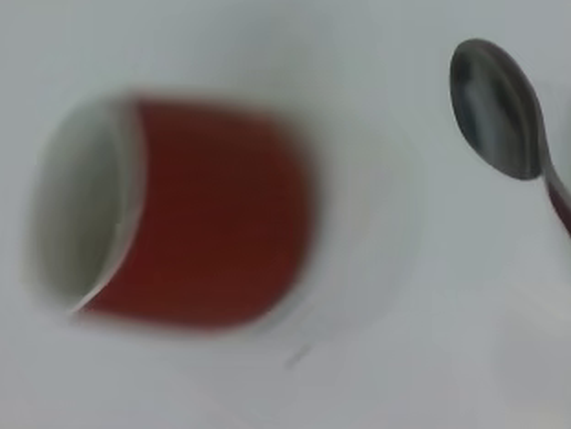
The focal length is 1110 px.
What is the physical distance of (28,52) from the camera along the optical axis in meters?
0.648

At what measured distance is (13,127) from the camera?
2.134 ft

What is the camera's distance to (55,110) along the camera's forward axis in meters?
0.616

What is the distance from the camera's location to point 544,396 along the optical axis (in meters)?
0.362

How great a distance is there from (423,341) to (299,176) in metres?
0.089

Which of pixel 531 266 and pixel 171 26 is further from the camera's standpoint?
pixel 171 26

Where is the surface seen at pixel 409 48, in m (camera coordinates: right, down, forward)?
(0.047, -0.063, 0.422)

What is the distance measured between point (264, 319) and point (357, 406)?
0.063 meters

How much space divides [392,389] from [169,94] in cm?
19.9

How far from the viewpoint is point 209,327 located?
447 millimetres

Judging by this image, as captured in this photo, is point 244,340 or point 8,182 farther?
point 8,182

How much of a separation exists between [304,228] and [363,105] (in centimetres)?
5.5

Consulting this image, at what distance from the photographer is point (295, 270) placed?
45.2 cm

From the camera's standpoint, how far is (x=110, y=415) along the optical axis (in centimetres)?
54.0

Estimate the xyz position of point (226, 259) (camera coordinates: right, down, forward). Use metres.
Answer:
(-0.022, 0.017, 0.422)

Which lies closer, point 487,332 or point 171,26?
point 487,332

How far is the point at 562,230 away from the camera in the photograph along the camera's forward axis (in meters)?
0.363

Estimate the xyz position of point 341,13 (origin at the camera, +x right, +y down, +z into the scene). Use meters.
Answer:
(0.023, -0.082, 0.452)

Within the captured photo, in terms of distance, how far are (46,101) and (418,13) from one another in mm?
277

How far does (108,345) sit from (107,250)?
0.400 ft

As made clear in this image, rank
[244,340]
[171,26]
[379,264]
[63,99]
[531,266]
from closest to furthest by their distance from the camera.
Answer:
[531,266] → [379,264] → [244,340] → [171,26] → [63,99]

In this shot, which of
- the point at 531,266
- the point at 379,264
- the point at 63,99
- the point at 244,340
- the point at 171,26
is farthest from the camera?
the point at 63,99

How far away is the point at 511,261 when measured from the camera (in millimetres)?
377
